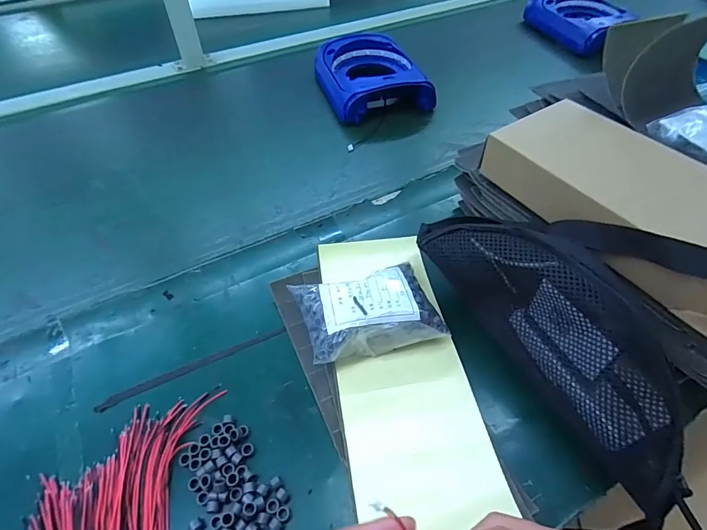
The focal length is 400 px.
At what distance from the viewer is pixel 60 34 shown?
1.093 meters

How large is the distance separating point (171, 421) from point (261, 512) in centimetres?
11.9

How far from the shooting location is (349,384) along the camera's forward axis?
1.240 ft

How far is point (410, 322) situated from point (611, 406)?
0.173 metres

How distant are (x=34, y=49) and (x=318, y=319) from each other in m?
1.284

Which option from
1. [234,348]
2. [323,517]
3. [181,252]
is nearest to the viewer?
[323,517]

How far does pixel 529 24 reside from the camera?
90.9 centimetres

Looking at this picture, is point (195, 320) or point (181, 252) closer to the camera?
point (195, 320)

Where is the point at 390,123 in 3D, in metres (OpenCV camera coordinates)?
(0.062, -0.240, 0.679)

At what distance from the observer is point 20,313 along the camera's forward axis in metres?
0.443

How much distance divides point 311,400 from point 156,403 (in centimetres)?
14.4

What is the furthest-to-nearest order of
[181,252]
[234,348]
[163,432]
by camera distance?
[181,252] → [234,348] → [163,432]

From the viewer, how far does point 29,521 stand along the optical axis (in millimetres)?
313

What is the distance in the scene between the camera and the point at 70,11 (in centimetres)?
104.7

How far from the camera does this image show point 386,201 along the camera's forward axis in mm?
552

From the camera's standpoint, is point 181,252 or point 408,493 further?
point 181,252

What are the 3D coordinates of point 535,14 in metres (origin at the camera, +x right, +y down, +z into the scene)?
(0.398, -0.547, 0.878)

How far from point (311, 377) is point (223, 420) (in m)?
0.086

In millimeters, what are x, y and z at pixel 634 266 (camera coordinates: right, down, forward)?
(250, 2, 357)

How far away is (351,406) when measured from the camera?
1.196ft

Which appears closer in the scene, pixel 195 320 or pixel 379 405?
pixel 379 405

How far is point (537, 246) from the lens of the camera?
0.342m

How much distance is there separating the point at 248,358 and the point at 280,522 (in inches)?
5.84
